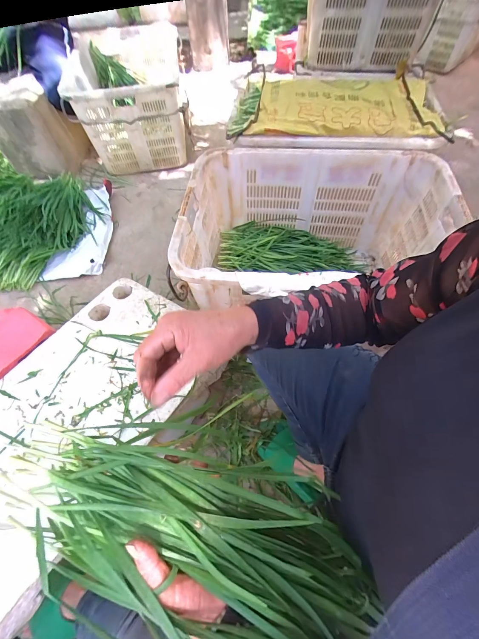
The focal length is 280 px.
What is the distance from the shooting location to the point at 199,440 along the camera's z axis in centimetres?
74.0

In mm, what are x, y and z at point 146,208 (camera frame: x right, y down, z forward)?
(-406, -484, 1204)

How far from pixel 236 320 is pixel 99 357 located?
478mm

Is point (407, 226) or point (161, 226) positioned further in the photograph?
point (161, 226)

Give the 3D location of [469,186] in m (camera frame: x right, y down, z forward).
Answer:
(1.003, -0.577, 1.205)

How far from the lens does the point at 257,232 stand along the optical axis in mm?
994

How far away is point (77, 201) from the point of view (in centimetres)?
114.7

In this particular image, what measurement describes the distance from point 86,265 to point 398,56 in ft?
4.76

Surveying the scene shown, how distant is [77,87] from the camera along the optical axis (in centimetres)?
106.8

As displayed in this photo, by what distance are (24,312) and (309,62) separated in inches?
55.88

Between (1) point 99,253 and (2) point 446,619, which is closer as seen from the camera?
(2) point 446,619

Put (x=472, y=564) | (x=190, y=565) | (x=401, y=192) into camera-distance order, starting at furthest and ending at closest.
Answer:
1. (x=401, y=192)
2. (x=190, y=565)
3. (x=472, y=564)

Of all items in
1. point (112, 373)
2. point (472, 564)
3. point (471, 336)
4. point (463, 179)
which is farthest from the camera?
point (463, 179)

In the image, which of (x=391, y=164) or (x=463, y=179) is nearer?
(x=391, y=164)

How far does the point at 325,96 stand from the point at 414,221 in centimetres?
47.6

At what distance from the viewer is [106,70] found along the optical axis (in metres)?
1.24

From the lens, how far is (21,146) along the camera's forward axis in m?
1.12

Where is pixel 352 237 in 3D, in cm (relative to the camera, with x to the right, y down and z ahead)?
(41.4, -30.1, 101.9)

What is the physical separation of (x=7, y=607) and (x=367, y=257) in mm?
1235

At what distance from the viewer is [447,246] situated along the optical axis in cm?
25.0

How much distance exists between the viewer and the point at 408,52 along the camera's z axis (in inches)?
42.30

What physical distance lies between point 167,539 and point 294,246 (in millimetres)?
879

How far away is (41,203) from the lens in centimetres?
109.2
